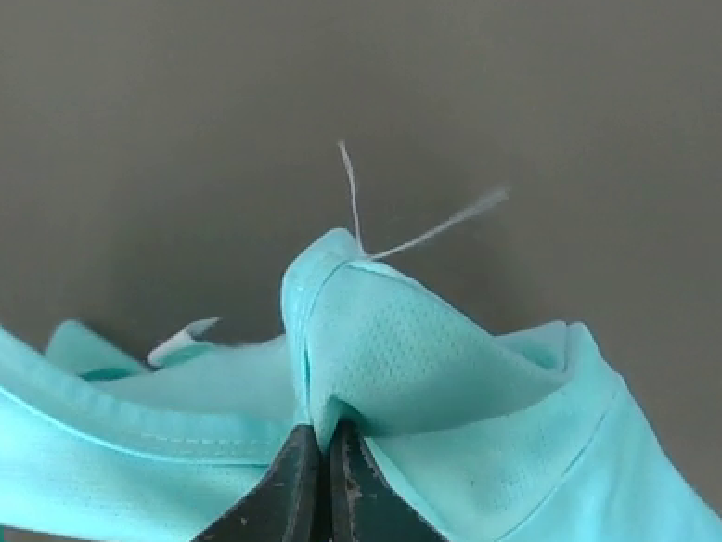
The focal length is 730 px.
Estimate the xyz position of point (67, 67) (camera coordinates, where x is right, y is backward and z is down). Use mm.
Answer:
(-229, -575, -158)

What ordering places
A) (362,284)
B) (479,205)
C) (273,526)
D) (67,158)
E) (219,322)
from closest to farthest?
(273,526)
(362,284)
(479,205)
(219,322)
(67,158)

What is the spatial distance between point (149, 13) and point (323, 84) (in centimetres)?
16.1

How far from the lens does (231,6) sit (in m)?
0.525

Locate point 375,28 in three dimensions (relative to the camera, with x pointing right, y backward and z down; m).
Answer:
(0.009, -0.480, -0.154)

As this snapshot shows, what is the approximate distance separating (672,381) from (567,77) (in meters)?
0.182

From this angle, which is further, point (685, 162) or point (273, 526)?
point (685, 162)

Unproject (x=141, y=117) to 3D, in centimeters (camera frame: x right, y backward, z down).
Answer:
(-16.1, -54.1, -11.2)

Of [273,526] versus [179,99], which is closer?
[273,526]

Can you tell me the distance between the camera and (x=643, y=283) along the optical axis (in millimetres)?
398

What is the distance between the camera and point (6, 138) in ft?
1.936

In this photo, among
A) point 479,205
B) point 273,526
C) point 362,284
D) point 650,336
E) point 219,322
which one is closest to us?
point 273,526

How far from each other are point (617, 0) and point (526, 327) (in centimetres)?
19.2

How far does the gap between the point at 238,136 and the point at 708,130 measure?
29.1cm

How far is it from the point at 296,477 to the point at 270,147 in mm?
409

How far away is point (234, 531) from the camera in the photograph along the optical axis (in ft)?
0.282

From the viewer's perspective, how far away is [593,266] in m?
0.409

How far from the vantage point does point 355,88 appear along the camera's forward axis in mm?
480

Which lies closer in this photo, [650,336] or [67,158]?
[650,336]

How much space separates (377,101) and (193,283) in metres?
0.174

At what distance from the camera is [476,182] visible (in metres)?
0.441

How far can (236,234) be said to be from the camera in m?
0.497

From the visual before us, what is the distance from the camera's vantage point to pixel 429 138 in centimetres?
45.6
